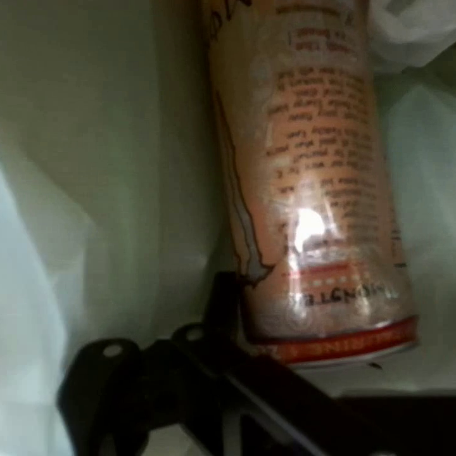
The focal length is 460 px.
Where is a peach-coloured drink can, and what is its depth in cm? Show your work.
Position in the image: (328, 311)
Edge pixels: (226, 187), (385, 165)
Size in the image = sqrt((385 - 226)**2 + (187 - 165)**2) = 161 px
True size ~ 4.9 cm
Distance = focal length * true size / size in the image = 460 * 4.9 / 161 = 14.0 cm
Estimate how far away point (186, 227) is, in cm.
15.3
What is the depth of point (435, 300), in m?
0.171
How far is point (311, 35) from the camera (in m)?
0.132
